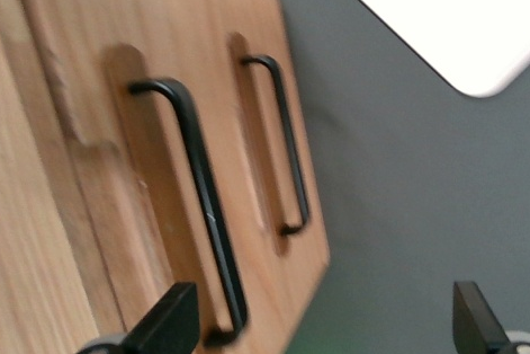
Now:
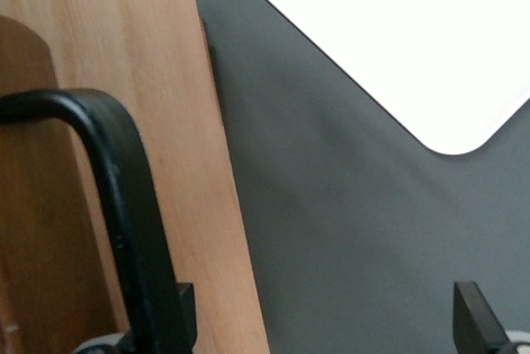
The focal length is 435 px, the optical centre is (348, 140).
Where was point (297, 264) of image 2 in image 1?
[352, 185]
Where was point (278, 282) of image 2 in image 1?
[337, 199]
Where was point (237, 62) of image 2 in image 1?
[305, 27]
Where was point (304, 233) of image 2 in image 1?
[358, 161]
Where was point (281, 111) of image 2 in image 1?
[341, 65]
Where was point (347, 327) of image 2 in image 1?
[391, 232]
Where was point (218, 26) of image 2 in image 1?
out of view
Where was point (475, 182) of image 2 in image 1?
[492, 117]
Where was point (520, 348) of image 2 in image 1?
on the gripper
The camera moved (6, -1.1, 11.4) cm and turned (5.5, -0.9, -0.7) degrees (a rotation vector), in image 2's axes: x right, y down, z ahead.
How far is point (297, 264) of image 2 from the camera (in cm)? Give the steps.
Match in image 1: (352, 185)
Lens distortion: small
Without the rotation = (352, 185) rotated by (-5.5, 0.9, 0.7) degrees = (358, 228)
Disparity in x = 358 - 297 = 61 px
Pixels from centre = 358 - 348 = 10 px
Depth = (focal length × move right - pixels from centre × move ahead) / disparity = (435 × 6 - 10 × 11.4) / 61 = (2610 - 114) / 61 = 2496 / 61 = 40.9 cm
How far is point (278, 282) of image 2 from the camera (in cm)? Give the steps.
Match in image 1: (337, 199)
Lens distortion: small
Without the rotation = (337, 199) rotated by (-5.5, 0.9, 0.7) degrees = (343, 242)
Disparity in x = 343 - 278 = 65 px
Pixels from centre = 343 - 348 = -5 px
Depth = (focal length × move right - pixels from centre × move ahead) / disparity = (435 × 6 - (-5) × 11.4) / 65 = (2610 - (-57)) / 65 = 2667 / 65 = 41.0 cm
